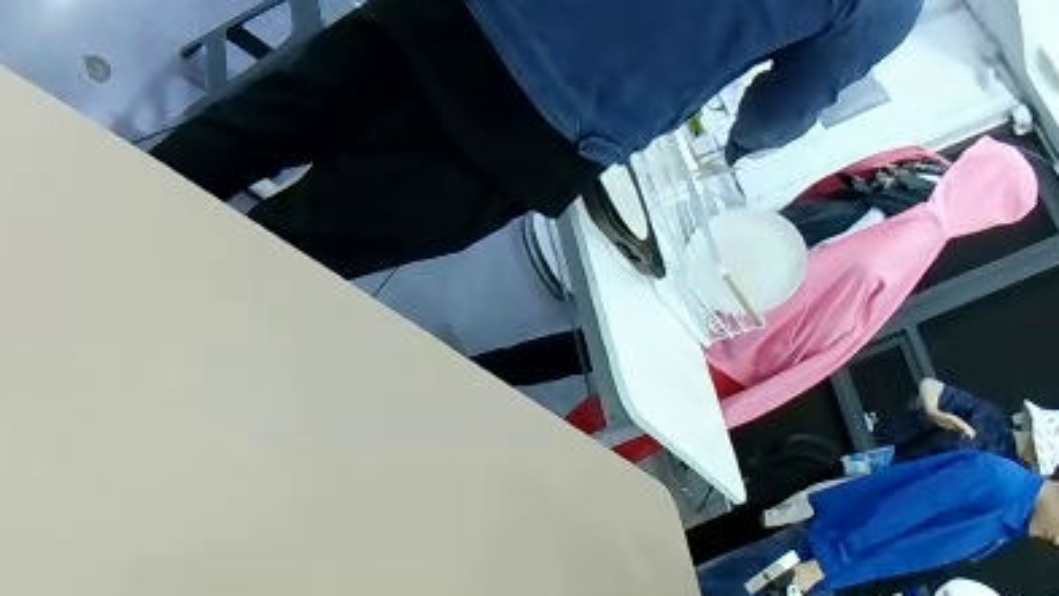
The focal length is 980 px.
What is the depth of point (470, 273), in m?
3.160
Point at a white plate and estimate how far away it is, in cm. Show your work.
Pixel: (761, 249)
Edge pixels: (710, 226), (784, 301)
Size in the image = sqrt((784 - 710)**2 + (301 - 226)**2) = 105 px
Real size ~ 21.8 cm
Depth = focal length * real size / size in the image = 980 * 21.8 / 105 = 203.5 cm
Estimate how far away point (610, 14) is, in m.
1.031
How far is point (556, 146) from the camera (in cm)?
114.5
